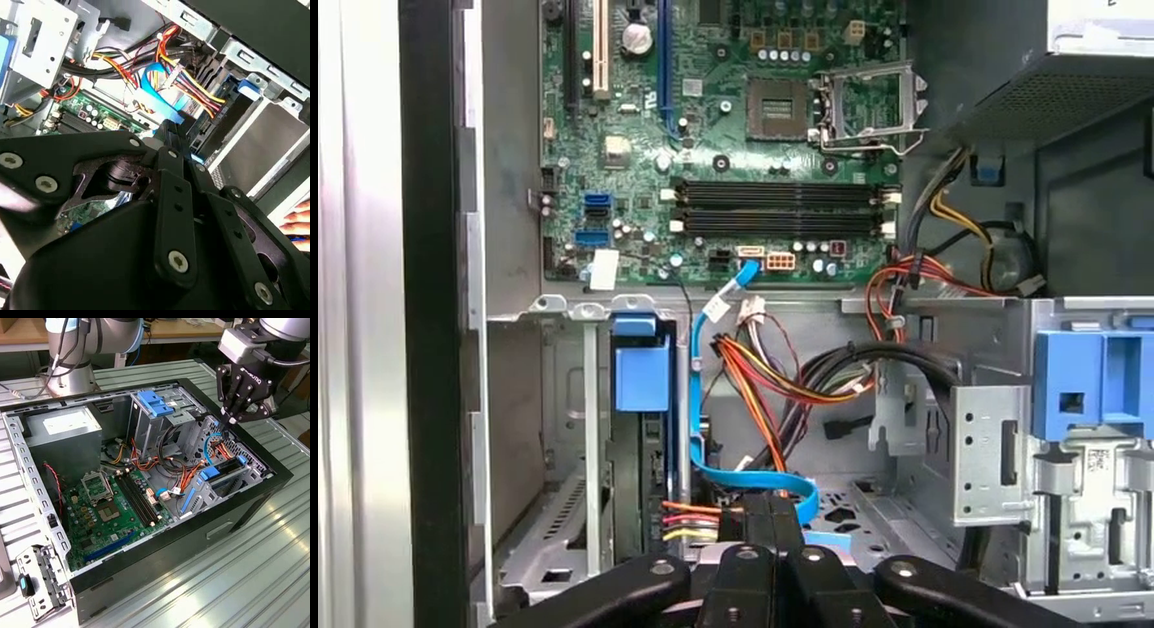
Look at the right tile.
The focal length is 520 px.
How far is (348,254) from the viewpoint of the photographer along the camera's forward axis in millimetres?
356

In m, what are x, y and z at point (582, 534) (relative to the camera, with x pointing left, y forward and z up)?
(0.079, 0.266, -0.110)

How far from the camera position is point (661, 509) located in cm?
21.6

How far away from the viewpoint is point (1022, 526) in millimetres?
229

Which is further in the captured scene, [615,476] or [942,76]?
[942,76]

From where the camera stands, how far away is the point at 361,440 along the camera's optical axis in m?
0.362

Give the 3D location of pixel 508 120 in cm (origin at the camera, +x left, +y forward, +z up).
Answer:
(13.1, 29.7, 11.6)

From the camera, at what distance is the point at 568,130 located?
34.5cm

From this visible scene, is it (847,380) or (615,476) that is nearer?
(615,476)

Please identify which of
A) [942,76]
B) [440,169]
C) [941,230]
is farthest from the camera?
[941,230]

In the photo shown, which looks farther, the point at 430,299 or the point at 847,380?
the point at 847,380

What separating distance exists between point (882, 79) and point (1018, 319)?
212 mm

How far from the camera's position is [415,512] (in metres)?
0.193

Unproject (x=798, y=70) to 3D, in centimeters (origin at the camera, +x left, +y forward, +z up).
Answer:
(-4.3, 35.6, 17.3)

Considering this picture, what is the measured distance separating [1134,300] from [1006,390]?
0.068 metres

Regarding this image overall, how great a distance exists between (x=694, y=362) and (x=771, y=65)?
21.3cm

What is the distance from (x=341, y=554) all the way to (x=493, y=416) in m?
0.215

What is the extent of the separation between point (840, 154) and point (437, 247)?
0.266 metres

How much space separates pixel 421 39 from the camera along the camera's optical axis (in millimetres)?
187

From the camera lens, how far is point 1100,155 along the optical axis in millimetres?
320

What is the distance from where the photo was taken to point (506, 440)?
0.937 feet

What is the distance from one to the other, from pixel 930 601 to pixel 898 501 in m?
0.280

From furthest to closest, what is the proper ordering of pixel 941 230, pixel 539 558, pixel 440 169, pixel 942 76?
1. pixel 941 230
2. pixel 942 76
3. pixel 539 558
4. pixel 440 169
